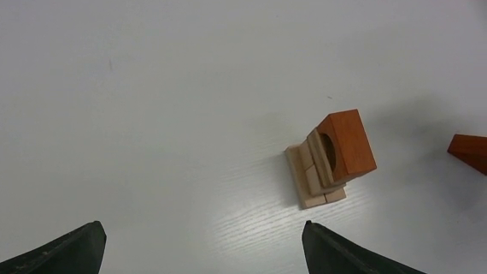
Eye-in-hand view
Along the gripper's pointing direction, the tower at column 331, row 157 lies ahead of the fingertips by 151 mm.
Compared with the fingertips, the reddish-orange block at column 348, row 141 sits off to the side by 128 mm to the right.
The sideways correction needed to align the end effector with the loose orange block at column 470, row 151 is 319 mm to the right.
Along the tool axis, the reddish-orange block at column 348, row 141 sits beyond the tool tip by 145 mm.
For the fingertips to be even with the loose orange block at column 470, row 151, the arm must advance 211 mm.
Aligning the TCP with the tower at column 331, row 157 requires a shift to the right.
